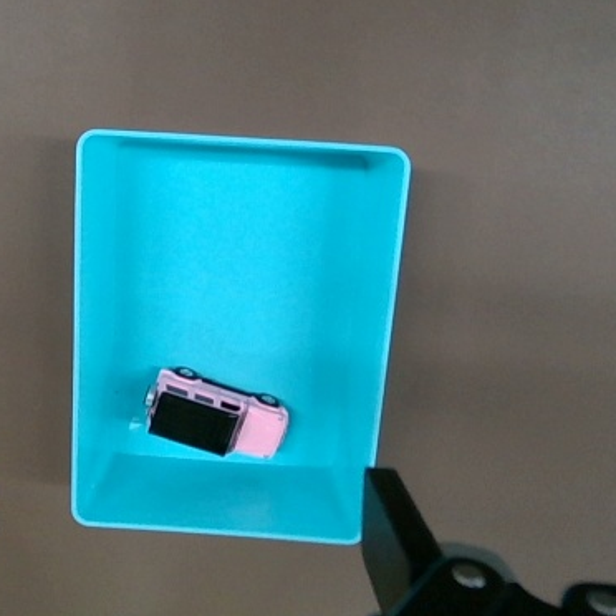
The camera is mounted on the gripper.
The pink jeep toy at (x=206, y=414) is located 395 millimetres from the end effector's fingertips.
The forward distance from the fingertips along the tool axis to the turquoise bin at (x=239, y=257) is 409 millimetres.
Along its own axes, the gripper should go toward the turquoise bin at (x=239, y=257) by 29 millimetres to the right and 4 millimetres up.
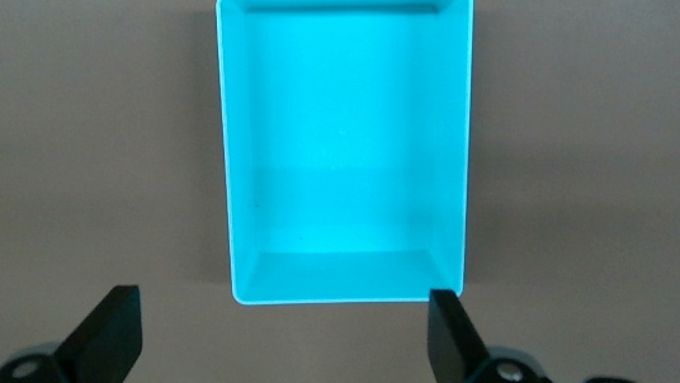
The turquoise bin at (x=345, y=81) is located 415 millimetres from the end effector's fingertips.
